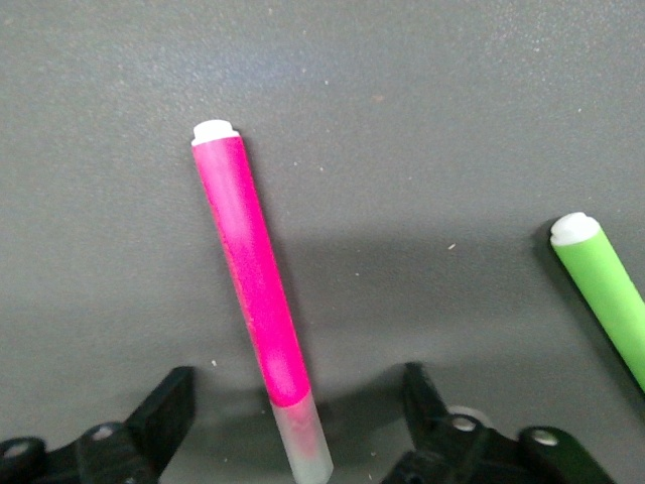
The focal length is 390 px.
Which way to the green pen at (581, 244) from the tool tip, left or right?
Right.

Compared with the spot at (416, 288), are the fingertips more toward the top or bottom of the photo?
Bottom.

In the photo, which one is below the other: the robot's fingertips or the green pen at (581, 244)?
The robot's fingertips.

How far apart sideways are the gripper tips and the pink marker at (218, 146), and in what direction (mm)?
Left 22 millimeters.

